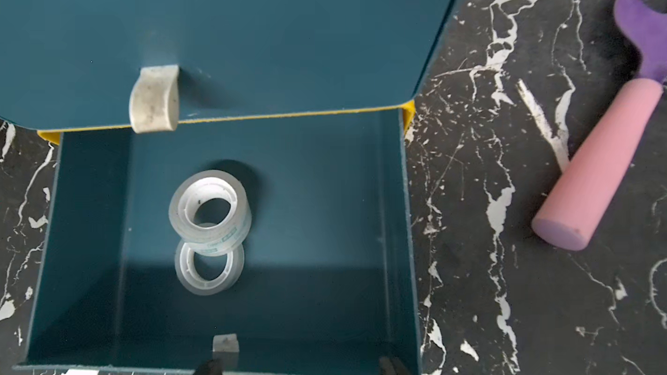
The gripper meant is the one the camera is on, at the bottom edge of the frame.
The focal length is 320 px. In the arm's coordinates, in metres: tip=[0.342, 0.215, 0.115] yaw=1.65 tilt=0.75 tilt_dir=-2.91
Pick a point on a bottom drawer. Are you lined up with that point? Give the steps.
Bottom drawer: at (319, 311)
Where the gripper would land if lowered straight down: (326, 332)
Offset right in the image ≈ -0.004 m
Offset up in the image ≈ 0.011 m
Image right, in the arm's axes = (cos(yaw), sin(yaw)) = (cos(1.65), sin(1.65)) = (-0.079, 0.997)
Image up, in the arm's axes = (-sin(yaw), cos(yaw)) = (-0.997, -0.079)
Move = offset right · image right + offset up · image up = -0.004 · (-0.079, 0.997) + 0.011 · (-0.997, -0.079) = (-0.011, -0.005) m
Target = tip + move = (0.342, 0.215) + (-0.011, -0.005) = (0.331, 0.210) m
Distance to move = √((-0.011)² + (-0.005)²) = 0.012 m
Lined up (within 0.02 m)? 0.012 < 0.02, so yes
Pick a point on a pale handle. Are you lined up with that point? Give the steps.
Pale handle: at (566, 221)
Where the gripper would land if lowered straight down: (326, 332)
Offset right in the image ≈ 0.128 m
Offset up in the image ≈ 0.056 m
Image right, in the arm's axes = (cos(yaw), sin(yaw)) = (cos(1.65), sin(1.65)) = (-0.079, 0.997)
Image up, in the arm's axes = (-sin(yaw), cos(yaw)) = (-0.997, -0.079)
Move = offset right · image right + offset up · image up = 0.128 · (-0.079, 0.997) + 0.056 · (-0.997, -0.079) = (-0.066, 0.123) m
Target = tip + move = (0.342, 0.215) + (-0.066, 0.123) = (0.276, 0.338) m
Distance to move = √((-0.066)² + 0.123²) = 0.140 m
Lined up (within 0.02 m)? 0.140 ≥ 0.02, so no
